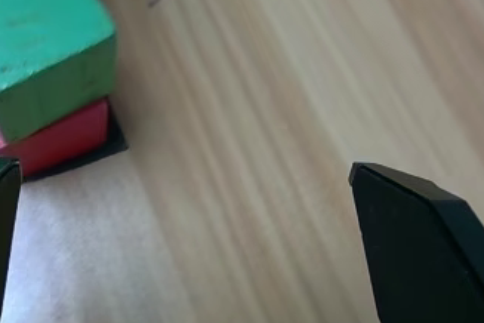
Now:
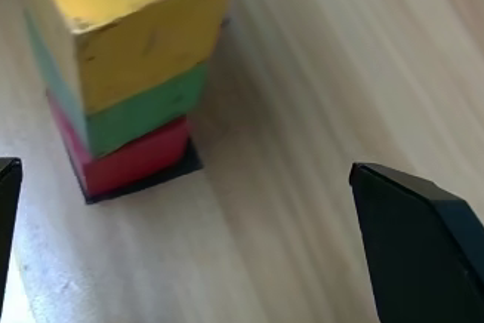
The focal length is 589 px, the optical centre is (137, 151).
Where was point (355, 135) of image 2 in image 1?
[282, 115]
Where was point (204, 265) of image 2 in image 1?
[127, 246]
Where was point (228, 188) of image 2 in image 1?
[153, 169]
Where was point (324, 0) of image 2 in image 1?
out of view
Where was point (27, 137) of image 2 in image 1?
out of view
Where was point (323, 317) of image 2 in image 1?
[243, 296]
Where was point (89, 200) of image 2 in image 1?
hidden
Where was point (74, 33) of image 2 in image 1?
moved
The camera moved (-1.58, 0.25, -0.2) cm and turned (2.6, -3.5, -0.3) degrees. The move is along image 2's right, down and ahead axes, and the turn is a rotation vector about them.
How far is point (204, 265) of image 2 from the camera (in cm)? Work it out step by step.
Same point in image 1: (127, 246)
Lens distortion: small
Without the rotation = (127, 246) rotated by (-2.6, 3.5, 0.3) degrees = (162, 274)
Disparity in x = 162 - 204 = -42 px
Pixels from centre = 162 - 137 = 25 px
Depth = (focal length * move right - pixels from centre * move ahead) / disparity = (589 * (-1.58) - 25 * (-0.2)) / (-42) = (-930.62 - (-5)) / (-42) = -925.62 / (-42) = 22.0 cm
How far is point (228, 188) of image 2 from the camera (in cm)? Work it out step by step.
Same point in image 1: (153, 169)
Lens distortion: small
Without the rotation = (153, 169) rotated by (-2.6, 3.5, 0.3) degrees = (189, 196)
Disparity in x = 189 - 228 = -39 px
Pixels from centre = 189 - 137 = 52 px
Depth = (focal length * move right - pixels from centre * move ahead) / disparity = (589 * (-1.58) - 52 * (-0.2)) / (-39) = (-930.62 - (-10.4)) / (-39) = -920.22 / (-39) = 23.6 cm
